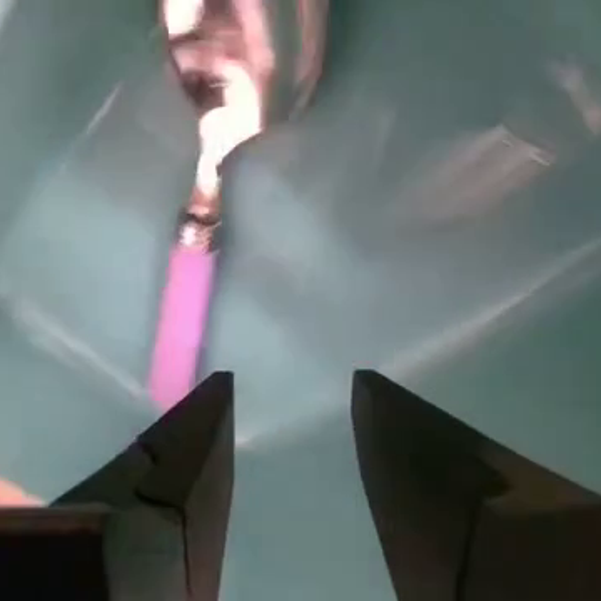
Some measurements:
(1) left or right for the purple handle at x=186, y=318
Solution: left
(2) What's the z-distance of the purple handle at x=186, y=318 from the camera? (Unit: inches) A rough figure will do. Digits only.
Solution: 7
